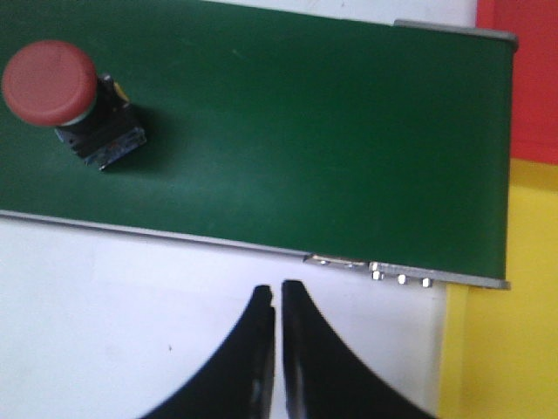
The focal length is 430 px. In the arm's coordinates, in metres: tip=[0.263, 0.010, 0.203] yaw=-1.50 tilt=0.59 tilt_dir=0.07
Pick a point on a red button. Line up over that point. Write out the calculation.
Red button: pixel (49, 78)
Where the gripper would land: (286, 308)
Offset right in the image ~ -0.097 m
Offset up in the image ~ 0.096 m
Image right, in the arm's axes = (cos(yaw), sin(yaw)) = (cos(-1.50), sin(-1.50)) = (0.071, -0.997)
Image up, in the arm's axes = (-sin(yaw), cos(yaw)) = (0.997, 0.071)
Move = offset right * image right + offset up * image up = -0.097 * (0.071, -0.997) + 0.096 * (0.997, 0.071) = (0.089, 0.104) m
Target = tip + move = (0.263, 0.010) + (0.089, 0.104) = (0.352, 0.114) m
Distance to move = sqrt(0.089**2 + 0.104**2) = 0.137 m
Lined up before moving (within 0.02 m)? 0.137 >= 0.02, so no
